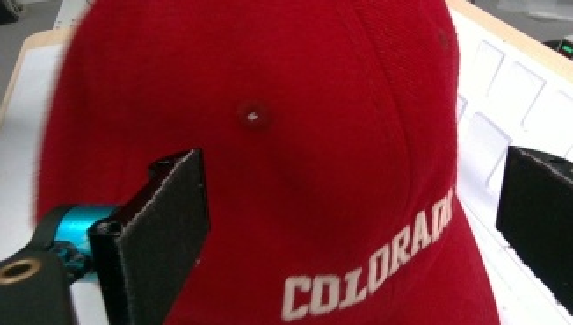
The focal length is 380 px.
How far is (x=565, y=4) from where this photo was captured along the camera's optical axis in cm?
208.8

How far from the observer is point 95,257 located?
65mm

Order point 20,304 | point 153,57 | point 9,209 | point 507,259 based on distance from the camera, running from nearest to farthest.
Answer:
point 20,304, point 153,57, point 507,259, point 9,209

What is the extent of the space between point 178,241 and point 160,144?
0.046 meters

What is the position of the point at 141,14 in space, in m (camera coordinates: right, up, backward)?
(-0.045, 0.046, -0.121)

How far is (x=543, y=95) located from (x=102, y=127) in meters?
0.256

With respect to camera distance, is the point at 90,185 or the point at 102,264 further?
the point at 90,185

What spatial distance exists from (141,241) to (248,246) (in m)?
0.064

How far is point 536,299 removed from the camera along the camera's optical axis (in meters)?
0.201

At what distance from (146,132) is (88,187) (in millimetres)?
36

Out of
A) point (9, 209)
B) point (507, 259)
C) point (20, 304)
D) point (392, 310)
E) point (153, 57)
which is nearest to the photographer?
point (20, 304)

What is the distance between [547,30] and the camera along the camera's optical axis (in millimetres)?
1869

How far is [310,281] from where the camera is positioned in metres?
0.138

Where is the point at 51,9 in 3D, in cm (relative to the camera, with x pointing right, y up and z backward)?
(-158.0, 103.6, -265.8)

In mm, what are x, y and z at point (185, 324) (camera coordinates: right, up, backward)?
(-37, -61, -147)

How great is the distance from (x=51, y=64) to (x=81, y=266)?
494 mm

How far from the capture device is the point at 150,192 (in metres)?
0.076

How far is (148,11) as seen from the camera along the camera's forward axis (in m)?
0.120

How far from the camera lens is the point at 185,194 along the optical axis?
0.087 metres

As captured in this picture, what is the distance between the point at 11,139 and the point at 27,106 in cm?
5.5

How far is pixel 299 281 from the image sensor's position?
0.138 metres

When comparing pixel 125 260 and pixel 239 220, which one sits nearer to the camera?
pixel 125 260

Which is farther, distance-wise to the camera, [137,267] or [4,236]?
[4,236]
